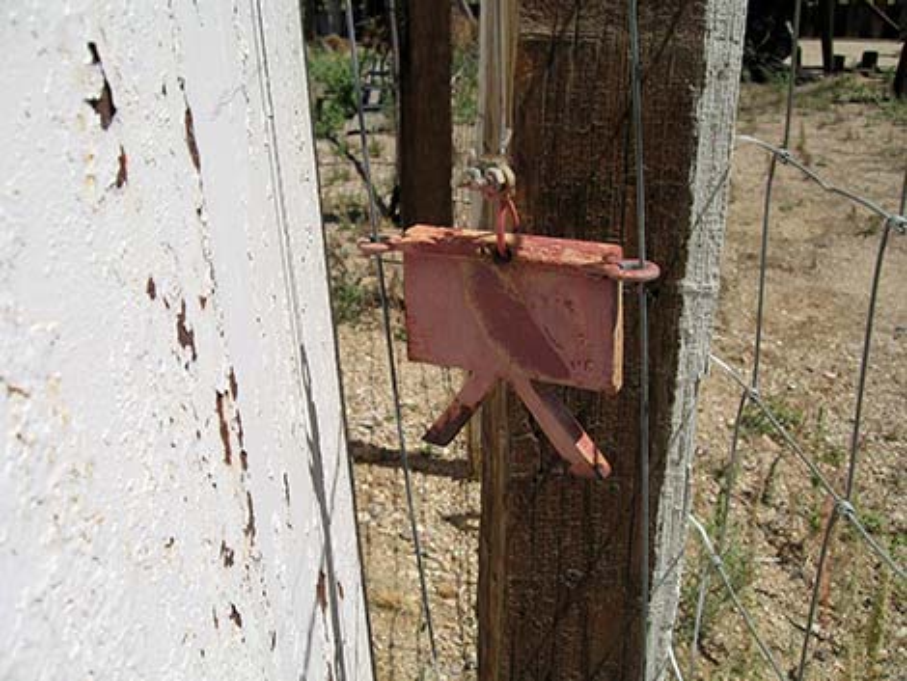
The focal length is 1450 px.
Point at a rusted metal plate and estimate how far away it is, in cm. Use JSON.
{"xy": [518, 323], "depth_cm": 76.8}
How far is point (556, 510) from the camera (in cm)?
81.0
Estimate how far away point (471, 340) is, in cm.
77.5
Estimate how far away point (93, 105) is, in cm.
66.4
